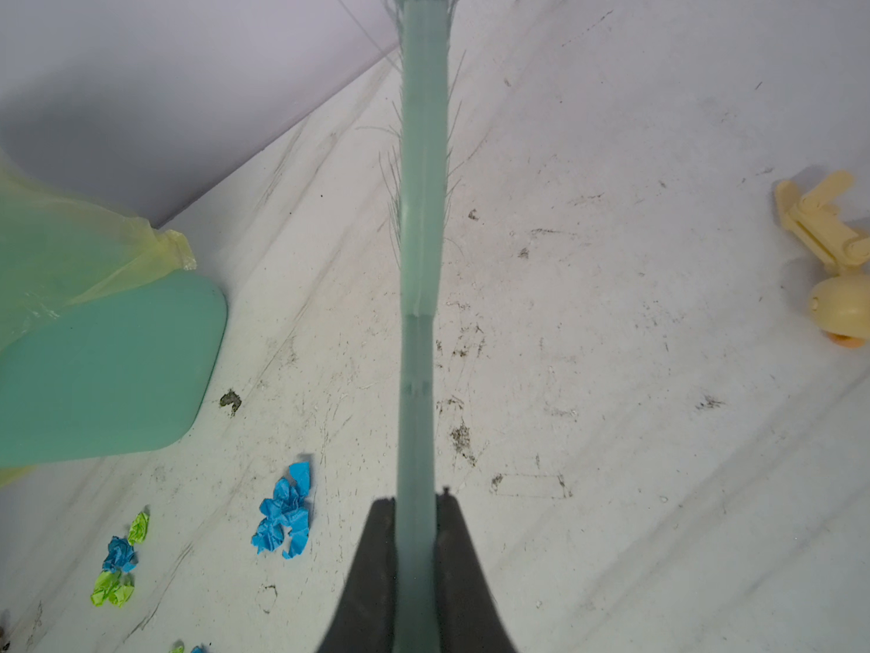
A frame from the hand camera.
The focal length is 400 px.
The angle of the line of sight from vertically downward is 26°.
